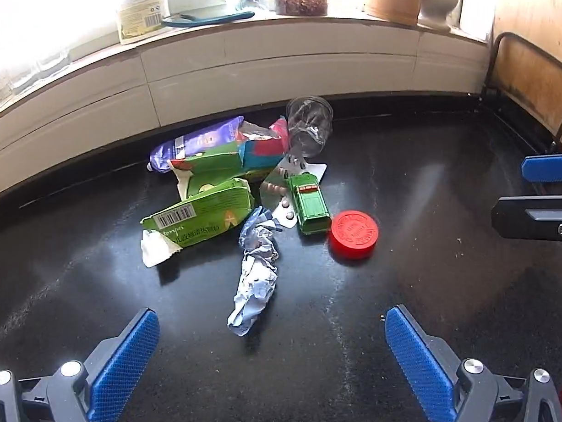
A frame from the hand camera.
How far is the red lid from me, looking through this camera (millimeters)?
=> 270
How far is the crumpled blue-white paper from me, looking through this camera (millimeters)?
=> 237
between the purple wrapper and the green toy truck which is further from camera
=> purple wrapper
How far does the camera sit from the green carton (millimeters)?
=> 277
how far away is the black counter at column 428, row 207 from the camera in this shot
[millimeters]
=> 309
